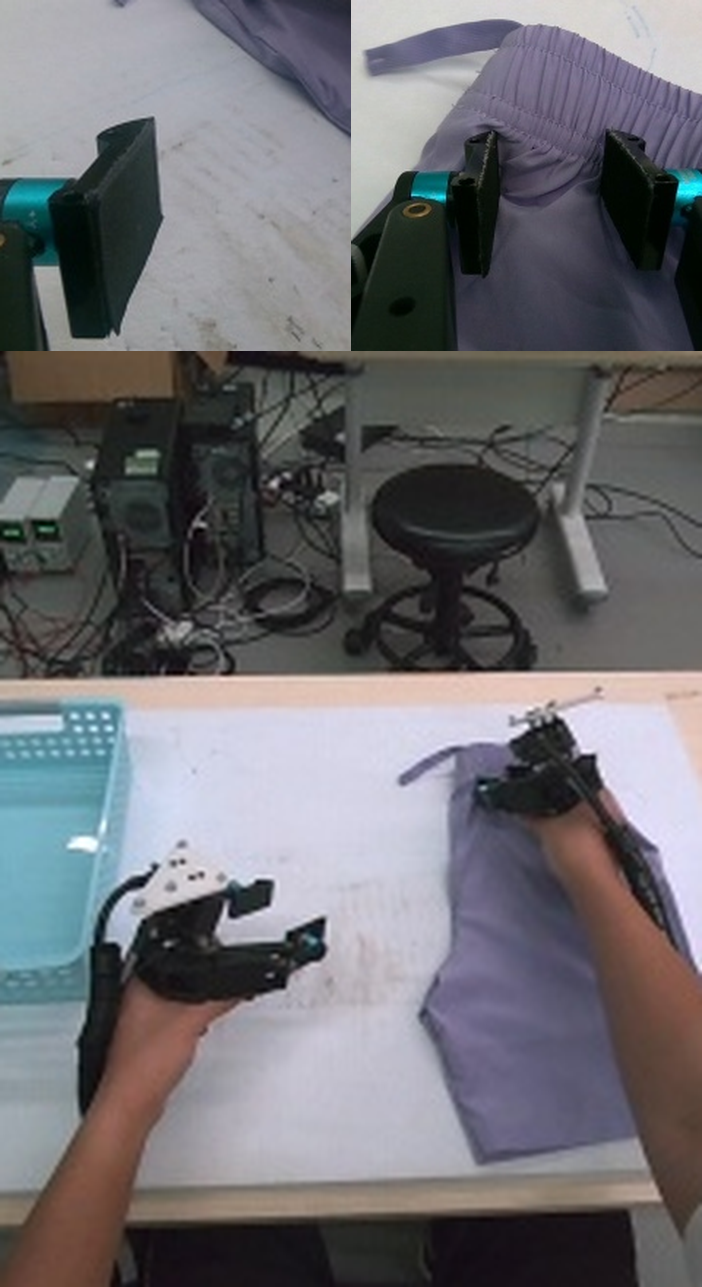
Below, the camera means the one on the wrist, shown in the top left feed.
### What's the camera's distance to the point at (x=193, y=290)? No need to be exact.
18 cm

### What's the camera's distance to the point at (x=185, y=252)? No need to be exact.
19 cm

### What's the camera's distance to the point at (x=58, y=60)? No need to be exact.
27 cm

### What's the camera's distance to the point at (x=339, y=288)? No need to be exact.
18 cm

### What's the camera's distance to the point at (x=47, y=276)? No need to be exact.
18 cm

